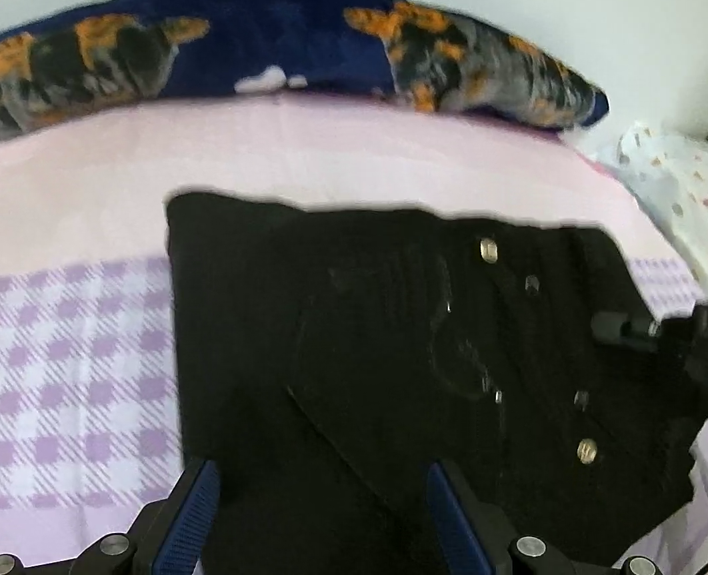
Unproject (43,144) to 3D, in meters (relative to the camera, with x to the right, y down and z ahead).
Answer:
(-0.266, -0.141, 0.271)

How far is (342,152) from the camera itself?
1.119 ft

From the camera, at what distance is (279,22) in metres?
0.328

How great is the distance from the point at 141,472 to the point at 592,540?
0.646 ft

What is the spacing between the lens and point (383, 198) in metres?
0.306

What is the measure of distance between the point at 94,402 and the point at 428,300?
0.153m

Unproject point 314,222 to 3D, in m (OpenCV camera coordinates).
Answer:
(-0.017, -0.030, 0.183)

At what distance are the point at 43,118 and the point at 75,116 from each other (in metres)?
0.033

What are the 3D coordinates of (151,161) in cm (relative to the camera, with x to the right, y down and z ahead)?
(-15.2, -10.3, 27.8)

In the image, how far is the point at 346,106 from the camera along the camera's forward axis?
1.364 feet

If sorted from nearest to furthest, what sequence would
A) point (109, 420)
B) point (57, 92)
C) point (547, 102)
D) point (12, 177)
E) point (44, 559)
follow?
point (44, 559)
point (109, 420)
point (12, 177)
point (57, 92)
point (547, 102)

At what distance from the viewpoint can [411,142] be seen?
1.282ft

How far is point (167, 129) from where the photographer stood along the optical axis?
0.313 meters

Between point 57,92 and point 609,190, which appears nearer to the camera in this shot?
point 57,92

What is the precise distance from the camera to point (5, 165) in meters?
0.245

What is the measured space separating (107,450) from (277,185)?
20.9 cm

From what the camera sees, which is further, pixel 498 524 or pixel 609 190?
pixel 609 190

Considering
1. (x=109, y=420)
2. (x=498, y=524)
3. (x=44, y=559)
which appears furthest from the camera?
(x=109, y=420)

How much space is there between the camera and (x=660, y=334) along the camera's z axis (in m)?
0.175

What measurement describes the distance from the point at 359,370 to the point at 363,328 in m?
0.018

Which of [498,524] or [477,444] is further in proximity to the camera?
[477,444]

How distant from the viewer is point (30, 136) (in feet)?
0.905

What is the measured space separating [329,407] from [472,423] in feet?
0.188
